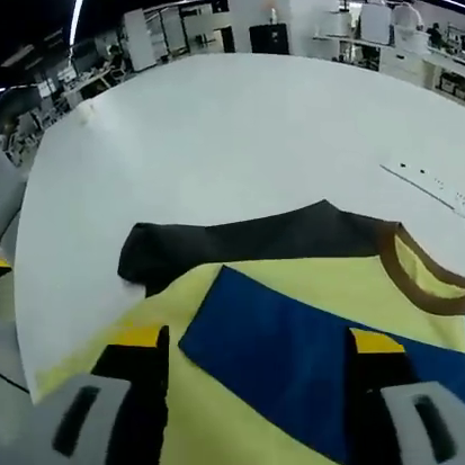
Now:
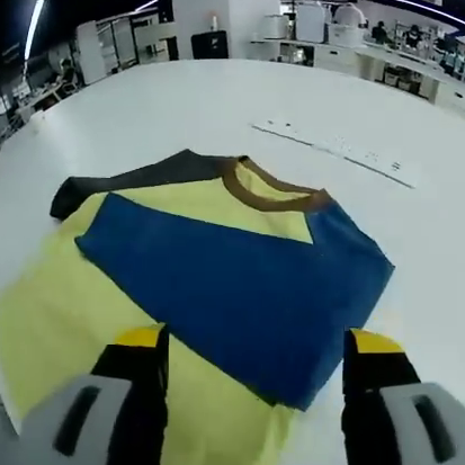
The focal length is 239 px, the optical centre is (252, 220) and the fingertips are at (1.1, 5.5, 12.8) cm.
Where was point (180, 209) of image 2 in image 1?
[335, 305]
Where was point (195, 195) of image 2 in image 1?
[352, 284]
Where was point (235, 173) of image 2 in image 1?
[397, 255]
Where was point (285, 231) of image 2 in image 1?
[451, 341]
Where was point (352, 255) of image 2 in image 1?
out of view
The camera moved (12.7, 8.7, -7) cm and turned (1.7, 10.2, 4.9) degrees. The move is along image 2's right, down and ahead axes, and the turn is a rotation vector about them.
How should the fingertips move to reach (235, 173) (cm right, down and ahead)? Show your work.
Match in image 1: (397, 255)
Lens distortion: too large to triangulate
Depth ≈ 29.6 cm
Right of the camera = (x - centre x) * depth / focal length = (235 - 252) * 29.6 / 239 = -2.1 cm
Down from the camera = (y - centre y) * depth / focal length = (173 - 220) * 29.6 / 239 = -5.8 cm
Offset = (right, down, depth) - fingertips = (-2.1, -5.8, 29.6) - (1.1, 5.5, 12.8) = (-3.2, -11.3, 16.8) cm
If I closed now, would that point be between the fingertips? no
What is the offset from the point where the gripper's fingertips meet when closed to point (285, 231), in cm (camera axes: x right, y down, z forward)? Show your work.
Match in image 1: (451, 341)
Lens distortion: too large to triangulate
Depth ≈ 23.3 cm
Right of the camera = (x - centre x) * depth / focal length = (285 - 252) * 23.3 / 239 = 3.2 cm
Down from the camera = (y - centre y) * depth / focal length = (231 - 220) * 23.3 / 239 = 1.1 cm
Offset = (right, down, depth) - fingertips = (3.2, 1.1, 23.3) - (1.1, 5.5, 12.8) = (2.1, -4.4, 10.5) cm
If I closed now, would that point be between the fingertips? no
